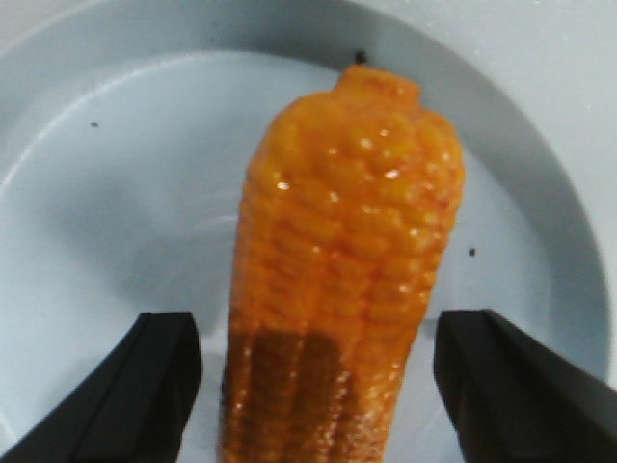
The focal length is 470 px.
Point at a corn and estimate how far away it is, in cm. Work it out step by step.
Location: (350, 203)
Endpoints: (235, 252), (429, 292)
Apparent size = sqrt((429 - 235)^2 + (292 - 252)^2) = 198 px
Actual size: about 4.1 cm
Distance from the camera = focal length * actual size / apparent size = 470 * 4.1 / 198 = 9.7 cm
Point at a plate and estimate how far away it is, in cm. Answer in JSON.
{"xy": [140, 105], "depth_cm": 12.3}
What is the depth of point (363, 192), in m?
0.088
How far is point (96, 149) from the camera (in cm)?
12.5
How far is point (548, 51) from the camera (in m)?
0.122
